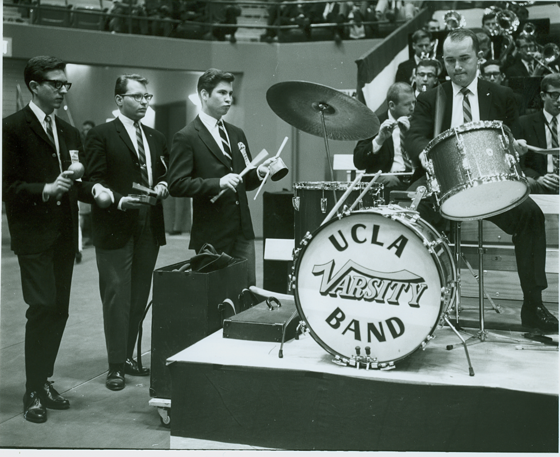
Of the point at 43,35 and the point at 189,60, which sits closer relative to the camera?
the point at 43,35

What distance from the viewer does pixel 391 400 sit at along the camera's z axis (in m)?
2.39

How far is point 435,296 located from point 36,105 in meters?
2.31

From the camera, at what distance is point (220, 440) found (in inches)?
102

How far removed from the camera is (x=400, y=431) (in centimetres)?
241

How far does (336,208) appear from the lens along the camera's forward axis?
271cm

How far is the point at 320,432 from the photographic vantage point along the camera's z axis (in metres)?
2.50

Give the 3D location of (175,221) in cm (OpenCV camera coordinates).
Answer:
(-91, -6, 497)

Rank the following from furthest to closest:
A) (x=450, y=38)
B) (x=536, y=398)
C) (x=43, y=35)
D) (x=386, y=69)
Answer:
(x=386, y=69), (x=43, y=35), (x=450, y=38), (x=536, y=398)

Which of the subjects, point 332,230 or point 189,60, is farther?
point 189,60

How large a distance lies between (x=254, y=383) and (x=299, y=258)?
59 cm

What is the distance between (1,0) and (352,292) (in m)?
2.34

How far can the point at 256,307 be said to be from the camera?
329 cm

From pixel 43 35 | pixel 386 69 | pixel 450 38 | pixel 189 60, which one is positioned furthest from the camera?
pixel 386 69

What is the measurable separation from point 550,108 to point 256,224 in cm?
285

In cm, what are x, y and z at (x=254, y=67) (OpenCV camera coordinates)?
(-21, -132, 470)

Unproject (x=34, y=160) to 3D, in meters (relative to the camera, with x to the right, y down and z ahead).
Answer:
(-1.31, -0.36, 3.05)

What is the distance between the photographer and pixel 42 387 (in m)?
3.10

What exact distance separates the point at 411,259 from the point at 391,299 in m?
0.19

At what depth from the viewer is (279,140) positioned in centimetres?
464

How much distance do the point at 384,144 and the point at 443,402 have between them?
2121mm

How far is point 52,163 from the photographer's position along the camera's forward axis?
3.13 metres

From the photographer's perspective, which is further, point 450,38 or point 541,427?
point 450,38
